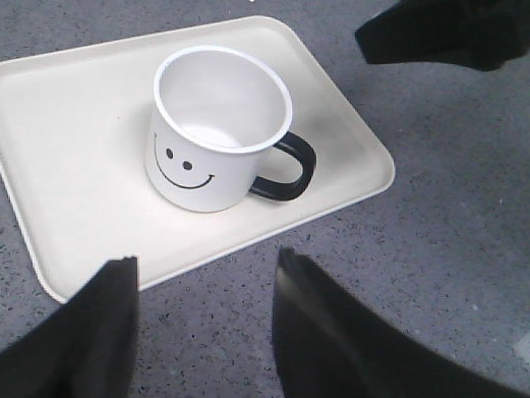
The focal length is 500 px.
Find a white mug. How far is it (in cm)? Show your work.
Position in the image: (223, 104)
Edge pixels: (230, 48), (230, 206)
Size in the image = 206 - 48 = 158 px
True size: about 11.3 cm
Depth = focal length * true size / size in the image = 500 * 11.3 / 158 = 35.8 cm
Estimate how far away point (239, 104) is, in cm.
37.3
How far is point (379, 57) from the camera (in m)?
0.27
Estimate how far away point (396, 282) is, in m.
0.38
